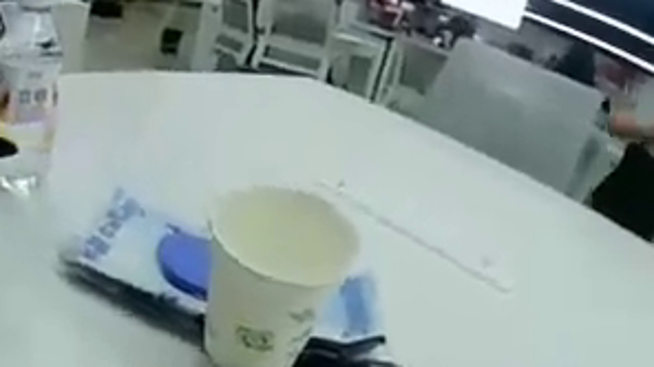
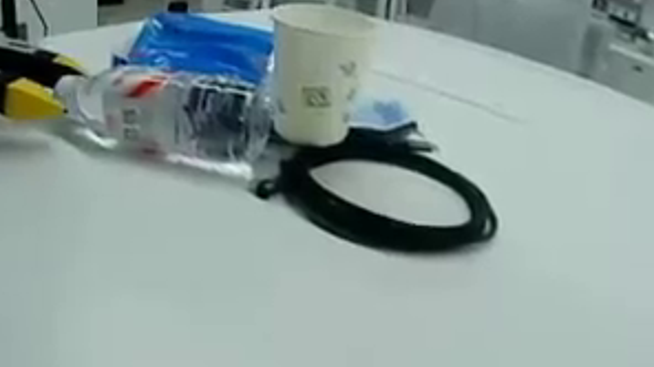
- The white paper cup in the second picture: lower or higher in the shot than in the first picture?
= higher
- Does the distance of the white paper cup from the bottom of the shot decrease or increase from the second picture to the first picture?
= decrease
